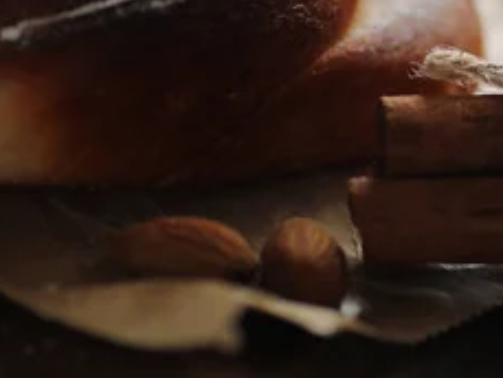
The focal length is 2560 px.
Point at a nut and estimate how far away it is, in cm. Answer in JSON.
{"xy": [185, 249], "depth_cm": 34.9}
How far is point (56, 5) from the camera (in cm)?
35.6
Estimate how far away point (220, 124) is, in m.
0.367
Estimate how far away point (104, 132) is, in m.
0.359
